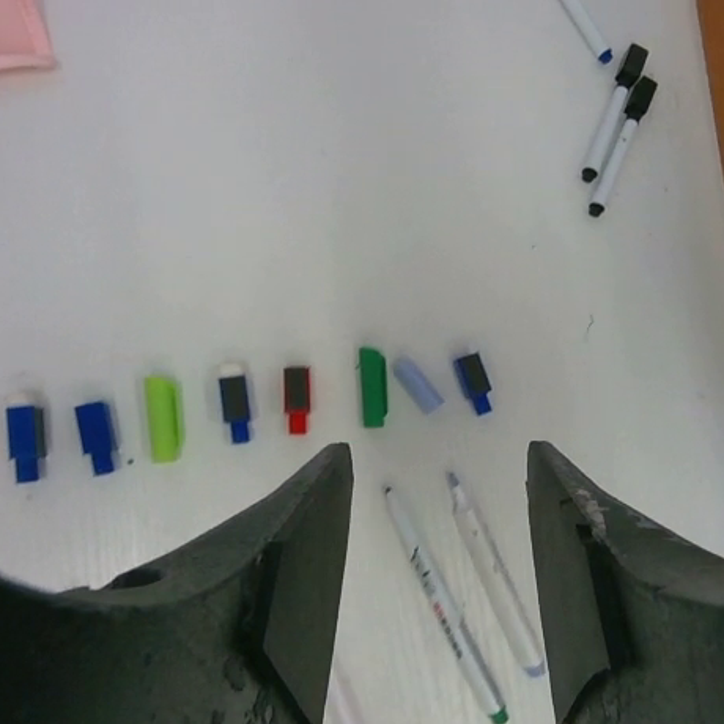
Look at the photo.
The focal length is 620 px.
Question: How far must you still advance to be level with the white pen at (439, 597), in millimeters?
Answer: roughly 31mm

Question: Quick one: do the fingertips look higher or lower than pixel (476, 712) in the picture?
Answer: higher

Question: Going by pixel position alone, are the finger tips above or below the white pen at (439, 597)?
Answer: above

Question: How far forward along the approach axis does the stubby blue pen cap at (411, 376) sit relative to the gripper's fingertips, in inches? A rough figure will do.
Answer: roughly 5in

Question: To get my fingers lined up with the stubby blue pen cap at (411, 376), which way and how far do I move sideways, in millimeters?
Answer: left by 16mm

